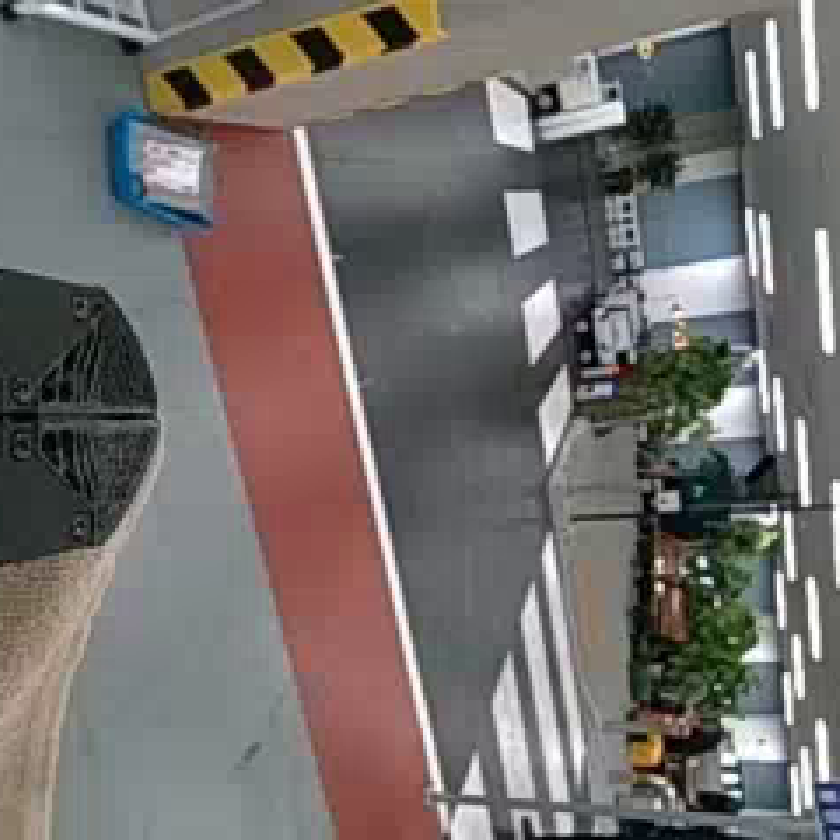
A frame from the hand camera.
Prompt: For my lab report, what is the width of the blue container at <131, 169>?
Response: 22.8 cm

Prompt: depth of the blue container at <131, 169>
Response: 179.9 cm

